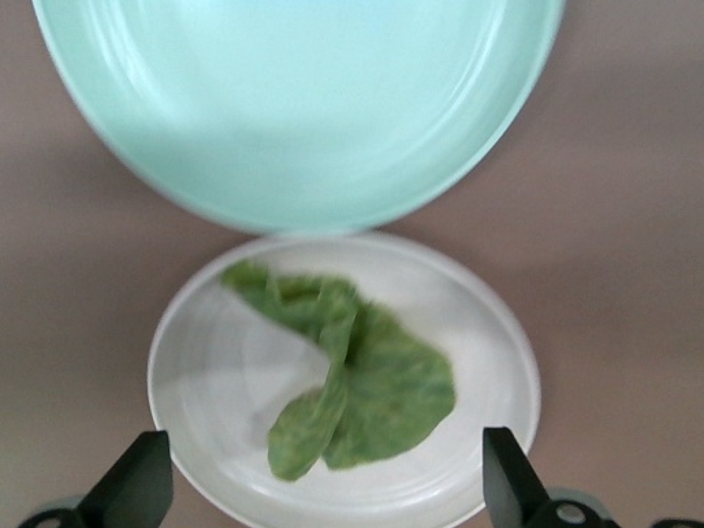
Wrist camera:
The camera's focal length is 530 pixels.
Question: Is the beige-pink plate at (204, 379) set back farther from the camera than pixel (533, 111)? (yes/no)
Answer: Yes.

Question: What's the difference between how far pixel (260, 445) is and how far pixel (248, 203) is from the camera, in centimeters?
Answer: That's about 6.3 centimetres.

Question: Give me the range from the camera to pixel (472, 465). [centimeters]
Answer: That's 29.1 centimetres.

Question: Is pixel (257, 327) more in the foreground than pixel (226, 112)? (yes/no)
Answer: No.

Question: Depth of pixel (32, 409) from the viewer, in centimeters?
Answer: 32.4 centimetres, roughly.

